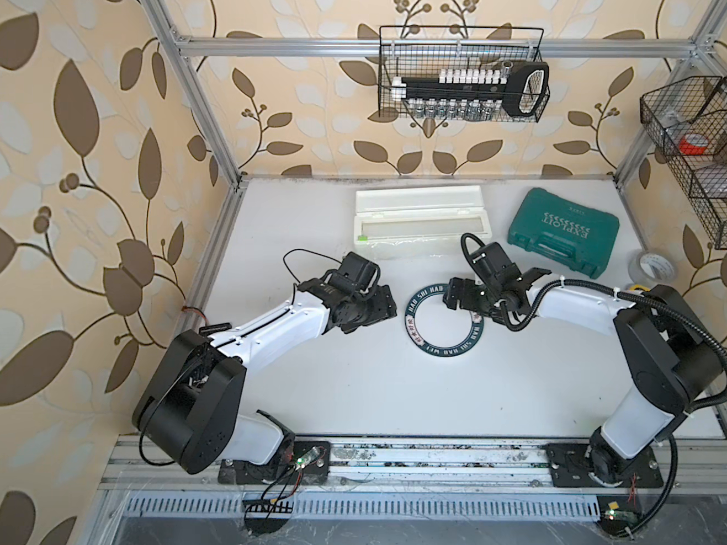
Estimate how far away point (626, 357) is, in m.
0.502
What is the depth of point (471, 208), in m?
1.053
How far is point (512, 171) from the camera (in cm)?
125.3
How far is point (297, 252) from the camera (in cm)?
80.9
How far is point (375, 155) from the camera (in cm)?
120.7
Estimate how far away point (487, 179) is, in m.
1.231
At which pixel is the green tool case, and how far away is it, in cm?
(578, 236), 103.0 cm
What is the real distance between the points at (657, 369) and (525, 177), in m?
0.841
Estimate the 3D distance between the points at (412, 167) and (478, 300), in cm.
54.5
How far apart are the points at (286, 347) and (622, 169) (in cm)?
110.3
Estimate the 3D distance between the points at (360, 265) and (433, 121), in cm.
56.6
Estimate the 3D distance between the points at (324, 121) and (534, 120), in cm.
54.7
